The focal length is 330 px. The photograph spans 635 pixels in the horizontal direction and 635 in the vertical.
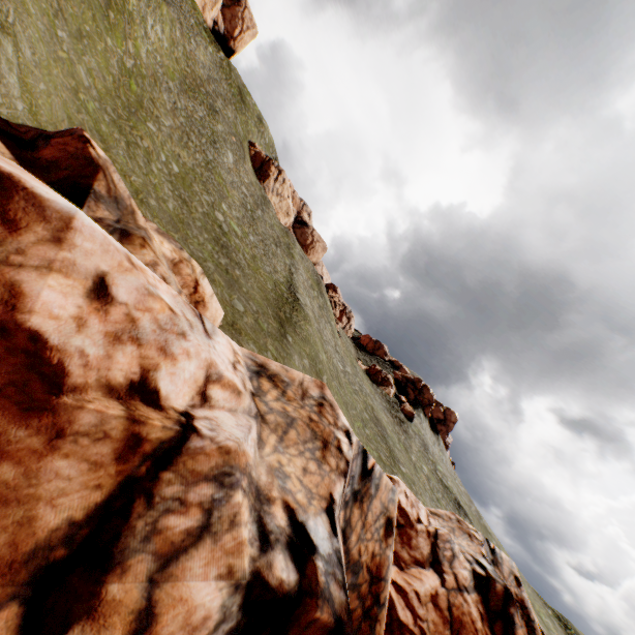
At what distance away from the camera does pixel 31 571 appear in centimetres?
313

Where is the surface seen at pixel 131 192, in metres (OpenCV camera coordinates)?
(-11.54, -7.70, 20.58)

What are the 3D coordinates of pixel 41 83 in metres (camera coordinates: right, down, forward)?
(-12.68, -10.74, 15.31)

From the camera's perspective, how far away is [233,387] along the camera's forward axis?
5848 mm

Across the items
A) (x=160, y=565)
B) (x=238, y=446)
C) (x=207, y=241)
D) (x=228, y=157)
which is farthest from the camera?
(x=228, y=157)

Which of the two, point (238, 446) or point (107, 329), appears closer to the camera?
point (107, 329)

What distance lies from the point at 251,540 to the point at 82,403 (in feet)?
9.80

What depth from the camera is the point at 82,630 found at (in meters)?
3.09

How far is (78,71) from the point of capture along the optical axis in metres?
19.9

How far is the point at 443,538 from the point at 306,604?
1452 cm

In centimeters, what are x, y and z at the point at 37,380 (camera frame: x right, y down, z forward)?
(-293, 66, 343)

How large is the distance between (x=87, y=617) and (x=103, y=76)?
31.0 m

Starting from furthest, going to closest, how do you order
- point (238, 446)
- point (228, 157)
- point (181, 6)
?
point (181, 6)
point (228, 157)
point (238, 446)

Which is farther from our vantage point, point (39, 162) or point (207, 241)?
point (207, 241)

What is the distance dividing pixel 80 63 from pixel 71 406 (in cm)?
2641

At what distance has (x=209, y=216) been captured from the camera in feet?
102

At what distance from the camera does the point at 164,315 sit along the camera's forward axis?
4622 millimetres

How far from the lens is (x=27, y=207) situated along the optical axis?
335cm

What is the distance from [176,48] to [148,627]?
185 feet

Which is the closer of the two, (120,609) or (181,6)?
(120,609)

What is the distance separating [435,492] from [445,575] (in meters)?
35.8

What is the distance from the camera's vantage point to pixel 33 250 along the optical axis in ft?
11.1

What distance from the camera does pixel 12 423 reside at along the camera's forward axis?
322 cm
